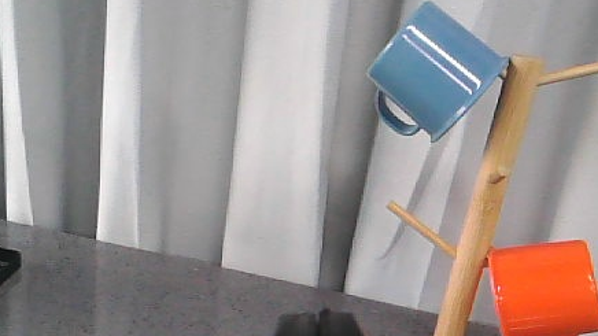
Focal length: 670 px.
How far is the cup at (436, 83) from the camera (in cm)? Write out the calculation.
Physical span ≈ 6.6 cm
Opposite edges: (387, 44), (468, 108)
Span in the image = sqrt((468 - 387)^2 + (108 - 44)^2) = 103 px
Distance = focal length * physical span / span in the image = 670 * 6.6 / 103 = 42.9 cm
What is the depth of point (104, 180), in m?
0.695
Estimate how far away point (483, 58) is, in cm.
42.9
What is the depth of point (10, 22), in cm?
62.7
